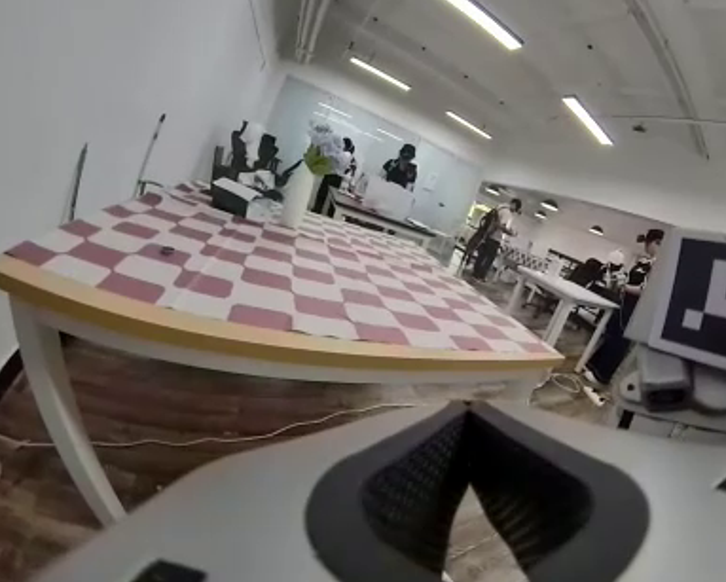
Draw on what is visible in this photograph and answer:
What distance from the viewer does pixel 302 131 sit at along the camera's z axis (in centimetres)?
421.7

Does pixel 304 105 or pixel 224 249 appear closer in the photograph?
pixel 224 249

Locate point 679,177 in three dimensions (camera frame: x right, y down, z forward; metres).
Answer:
(4.281, -1.570, 2.228)

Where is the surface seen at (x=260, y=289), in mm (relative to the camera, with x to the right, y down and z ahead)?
(-162, -2, 468)

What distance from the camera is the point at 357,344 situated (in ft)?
1.33

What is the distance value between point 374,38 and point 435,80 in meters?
1.22

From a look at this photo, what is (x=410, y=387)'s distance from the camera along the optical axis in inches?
57.61

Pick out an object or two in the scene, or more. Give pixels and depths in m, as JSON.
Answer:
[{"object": "table", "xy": [249, 283], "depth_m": 0.473}]

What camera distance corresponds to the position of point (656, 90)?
1.66 m

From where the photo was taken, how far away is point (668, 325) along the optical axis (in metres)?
0.08

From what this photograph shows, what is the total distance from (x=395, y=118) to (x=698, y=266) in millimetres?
5009

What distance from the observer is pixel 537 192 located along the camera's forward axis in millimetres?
4104

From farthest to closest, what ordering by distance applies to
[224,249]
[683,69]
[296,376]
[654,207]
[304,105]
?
[304,105] > [654,207] > [683,69] > [224,249] > [296,376]

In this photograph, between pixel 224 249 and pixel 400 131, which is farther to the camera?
pixel 400 131

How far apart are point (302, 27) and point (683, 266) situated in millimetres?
4267

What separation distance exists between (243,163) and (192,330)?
2.95 meters

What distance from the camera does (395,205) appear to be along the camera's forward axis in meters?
2.05

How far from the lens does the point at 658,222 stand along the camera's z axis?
258.2cm
